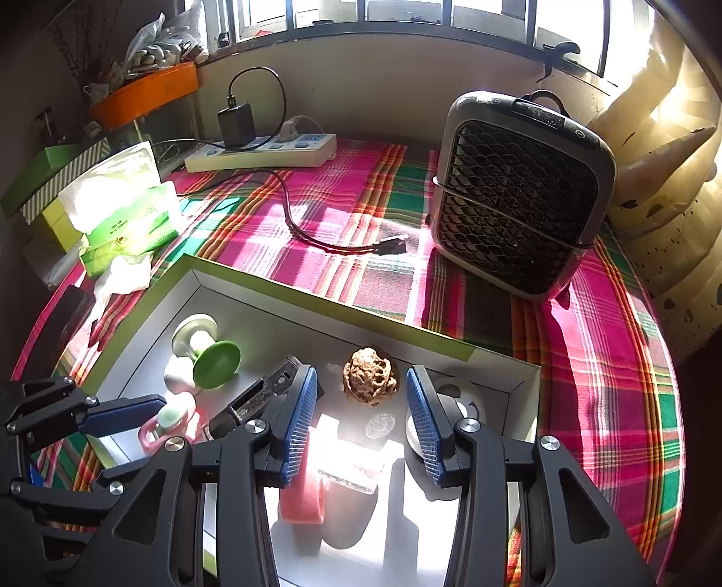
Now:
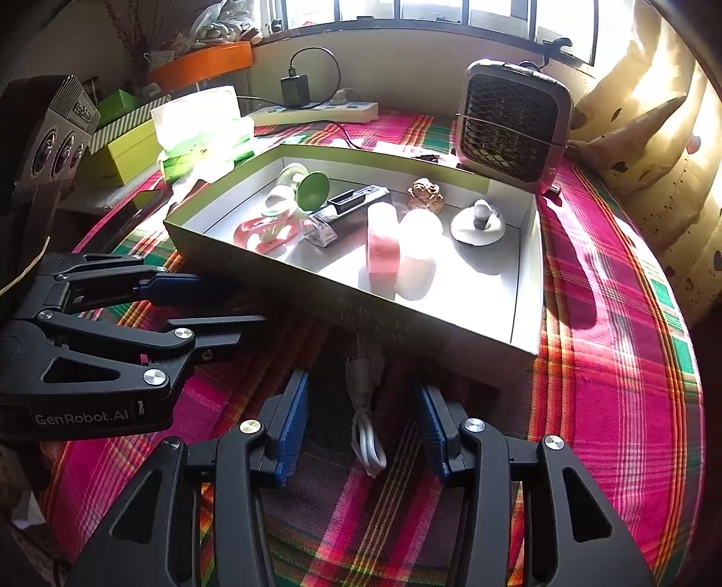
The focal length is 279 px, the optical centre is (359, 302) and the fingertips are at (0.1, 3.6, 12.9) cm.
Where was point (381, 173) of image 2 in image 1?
[314, 317]
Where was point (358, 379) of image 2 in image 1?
out of view
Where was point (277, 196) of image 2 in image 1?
[174, 378]
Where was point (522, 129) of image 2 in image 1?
[535, 220]
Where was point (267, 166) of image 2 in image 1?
[177, 284]
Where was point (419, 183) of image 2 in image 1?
[359, 364]
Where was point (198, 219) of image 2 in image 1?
[109, 383]
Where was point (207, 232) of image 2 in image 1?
[122, 394]
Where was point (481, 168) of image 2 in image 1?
[465, 266]
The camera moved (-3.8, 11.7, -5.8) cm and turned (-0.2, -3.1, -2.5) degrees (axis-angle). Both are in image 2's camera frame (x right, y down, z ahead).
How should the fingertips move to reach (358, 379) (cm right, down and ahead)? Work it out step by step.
Match in image 1: out of view, so can't triangulate
Depth ≈ 11.8 cm
Right of the camera = (x - centre x) × depth / focal length = (358 - 359) × 11.8 / 279 = 0.0 cm
Down from the camera = (y - centre y) × depth / focal length = (379 - 302) × 11.8 / 279 = 3.3 cm
Offset = (right, down, depth) - fingertips = (0.0, 3.3, 11.8) - (0.1, 3.6, 12.9) = (-0.1, -0.3, -1.1) cm
Is that point where the fingertips would close? yes
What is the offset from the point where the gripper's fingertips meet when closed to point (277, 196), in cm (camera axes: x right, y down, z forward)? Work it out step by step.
Match in image 1: (174, 378)
Lens distortion: too large to triangulate
Depth ≈ 19.1 cm
Right of the camera ≈ -6.1 cm
Down from the camera ≈ -7.9 cm
Offset = (right, down, depth) - fingertips = (-6.1, -7.9, 19.1) - (0.1, 3.6, 12.9) = (-6.2, -11.5, 6.2) cm
Is that point where the fingertips would close? no
